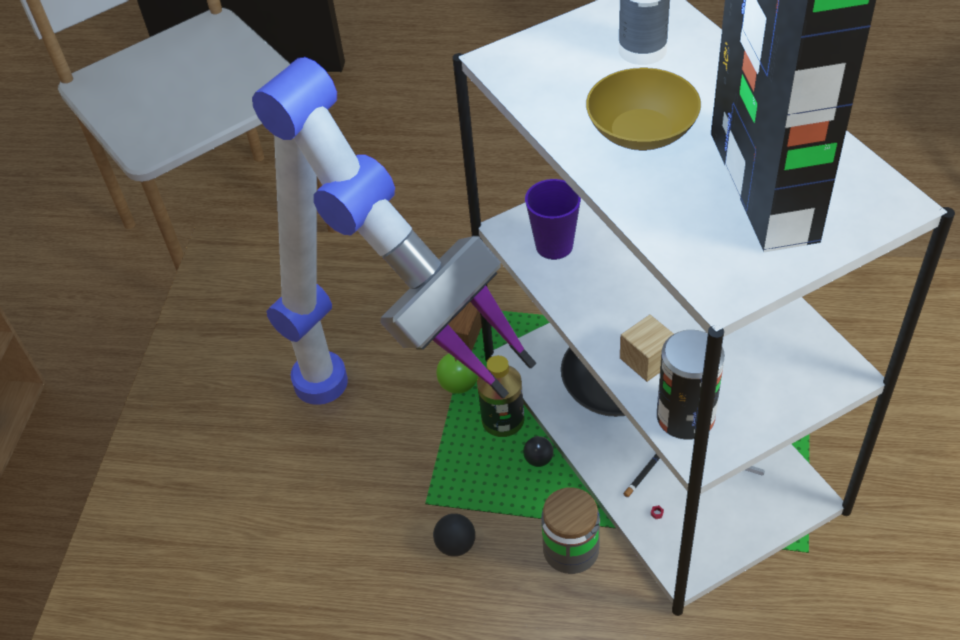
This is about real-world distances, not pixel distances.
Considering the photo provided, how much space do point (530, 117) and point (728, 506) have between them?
62.1cm

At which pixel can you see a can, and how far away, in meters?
[683,383], 1.198 meters

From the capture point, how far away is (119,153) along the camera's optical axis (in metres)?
2.376

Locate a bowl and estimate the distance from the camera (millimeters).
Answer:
[643,107], 1224 millimeters

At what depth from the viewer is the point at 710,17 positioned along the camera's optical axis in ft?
10.786

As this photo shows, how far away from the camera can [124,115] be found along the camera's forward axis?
8.055 ft

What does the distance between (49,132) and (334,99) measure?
7.196ft

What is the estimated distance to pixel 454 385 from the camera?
166.6 cm

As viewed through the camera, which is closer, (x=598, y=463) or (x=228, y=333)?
(x=598, y=463)

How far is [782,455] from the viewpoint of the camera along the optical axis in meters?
1.577

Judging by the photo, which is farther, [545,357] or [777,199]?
[545,357]

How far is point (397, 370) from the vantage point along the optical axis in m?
1.742

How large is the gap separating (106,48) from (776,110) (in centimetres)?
284.5

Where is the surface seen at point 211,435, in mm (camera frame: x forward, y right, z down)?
(1688, -396, 170)

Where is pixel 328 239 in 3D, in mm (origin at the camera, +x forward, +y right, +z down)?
(1932, -256, -136)

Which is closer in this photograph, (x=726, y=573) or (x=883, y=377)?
(x=883, y=377)

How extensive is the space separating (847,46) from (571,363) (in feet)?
2.706

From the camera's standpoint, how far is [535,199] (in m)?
1.448

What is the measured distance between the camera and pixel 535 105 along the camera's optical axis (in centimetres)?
124.6
